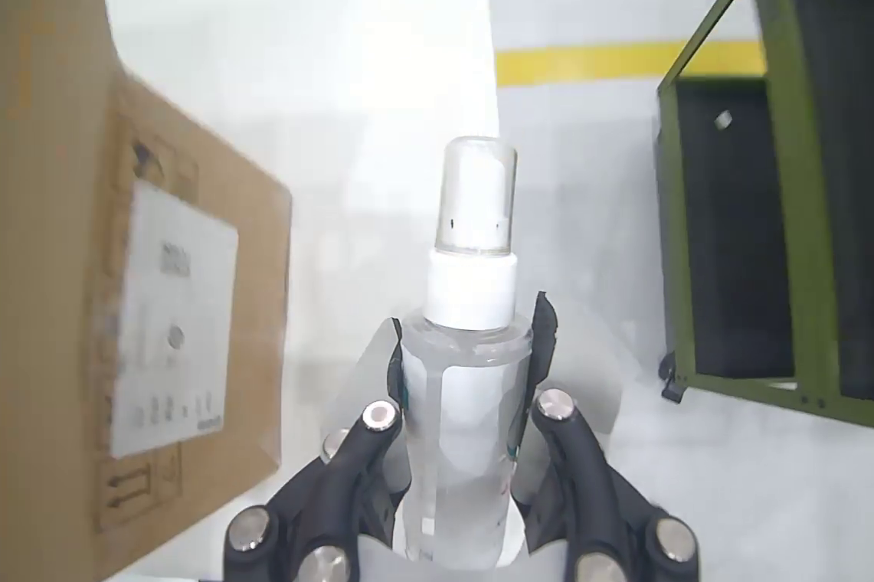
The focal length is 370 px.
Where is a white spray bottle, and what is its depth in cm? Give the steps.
Location: (466, 348)
Opposite edges: (403, 353), (529, 353)
Size in the image = 529 − 403 = 126 px
Real size ≈ 3.6 cm
Depth = focal length × real size ÷ size in the image = 370 × 3.6 ÷ 126 = 10.6 cm
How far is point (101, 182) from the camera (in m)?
0.14
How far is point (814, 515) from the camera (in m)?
0.83
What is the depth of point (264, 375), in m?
0.28
